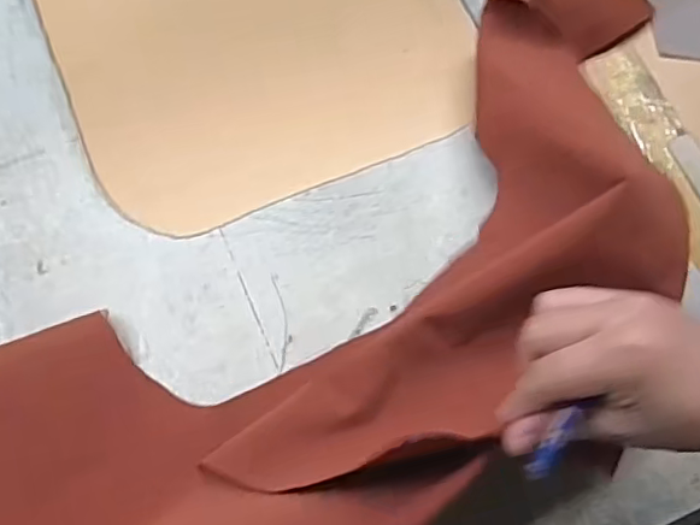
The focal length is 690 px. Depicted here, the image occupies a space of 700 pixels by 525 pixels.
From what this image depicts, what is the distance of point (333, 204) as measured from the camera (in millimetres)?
449

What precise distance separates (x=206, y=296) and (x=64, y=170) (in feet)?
0.423

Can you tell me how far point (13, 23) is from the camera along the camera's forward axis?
1.662ft

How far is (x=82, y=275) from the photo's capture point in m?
0.433

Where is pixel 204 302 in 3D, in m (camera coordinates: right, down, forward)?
(-0.087, 0.027, 0.427)

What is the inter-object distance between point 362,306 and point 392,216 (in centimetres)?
6.5

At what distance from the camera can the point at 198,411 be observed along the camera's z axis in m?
0.395

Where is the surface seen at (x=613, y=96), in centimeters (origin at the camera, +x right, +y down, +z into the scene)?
(18.4, -11.2, 47.3)

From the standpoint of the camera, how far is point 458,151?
455 millimetres

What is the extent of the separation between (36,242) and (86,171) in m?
0.056

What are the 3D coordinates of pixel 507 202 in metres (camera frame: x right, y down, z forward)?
(0.094, -0.033, 0.400)

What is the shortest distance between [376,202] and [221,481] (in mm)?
199

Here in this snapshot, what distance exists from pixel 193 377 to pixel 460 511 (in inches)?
6.86

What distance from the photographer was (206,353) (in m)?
0.416

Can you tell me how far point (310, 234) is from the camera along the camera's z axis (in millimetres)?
441

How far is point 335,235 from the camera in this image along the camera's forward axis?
0.442 meters

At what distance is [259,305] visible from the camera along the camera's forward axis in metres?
0.424
